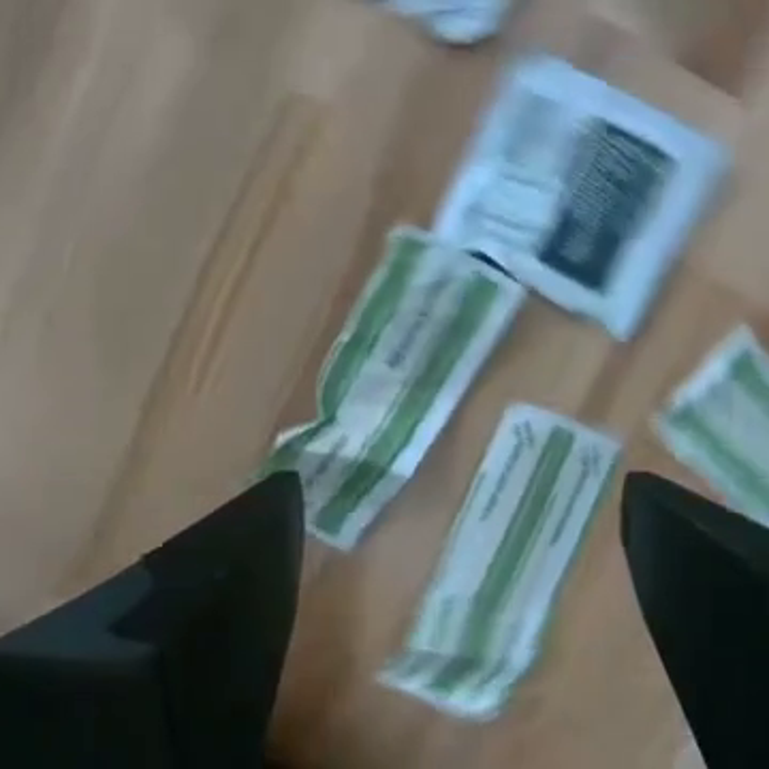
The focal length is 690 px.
If the image is revealed gradually from the bottom up, which of the white square packet at pixel (x=586, y=191) or the green strip appears last? the white square packet
Which of the green strip or the white square packet at pixel (x=586, y=191) would a wiper moving downward from the image's top border reach sooner? the white square packet
